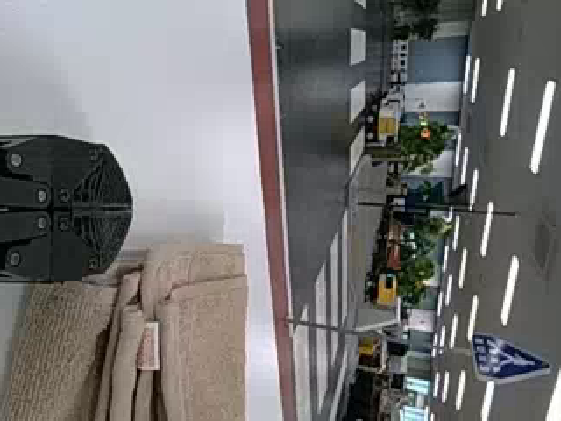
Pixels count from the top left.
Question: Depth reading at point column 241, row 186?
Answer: Approximately 0.44 metres.

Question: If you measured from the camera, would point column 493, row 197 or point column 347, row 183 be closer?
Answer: Point column 347, row 183 sits closer.

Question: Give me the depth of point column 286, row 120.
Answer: I'd say 3.29 metres.

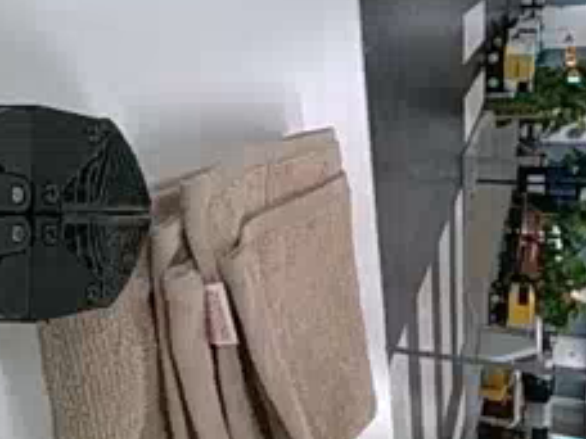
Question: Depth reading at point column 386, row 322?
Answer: Approximately 3.75 metres.

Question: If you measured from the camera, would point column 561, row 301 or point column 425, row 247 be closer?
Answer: Point column 425, row 247 sits closer.

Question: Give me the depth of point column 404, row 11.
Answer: I'd say 3.81 metres.

